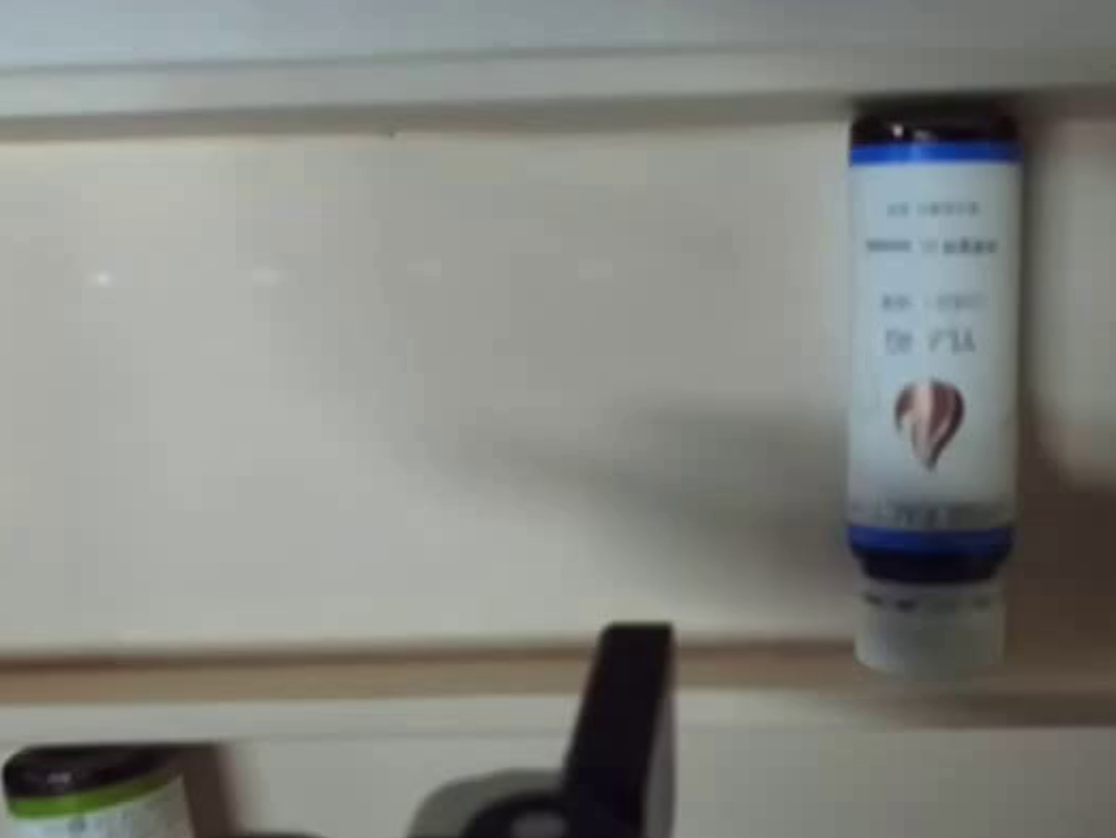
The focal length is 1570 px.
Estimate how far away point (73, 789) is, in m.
0.22
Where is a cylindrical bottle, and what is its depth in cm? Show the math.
Location: (930, 153)
Edge pixels: (930, 674), (937, 106)
Size in pixels = sqrt((937 - 930)**2 + (674 - 106)**2) = 568 px
Physical size ~ 7.8 cm
Distance from the camera = focal length * physical size / size in pixels = 1570 * 7.8 / 568 = 21.6 cm
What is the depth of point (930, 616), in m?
0.22
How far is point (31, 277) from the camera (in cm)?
22.5
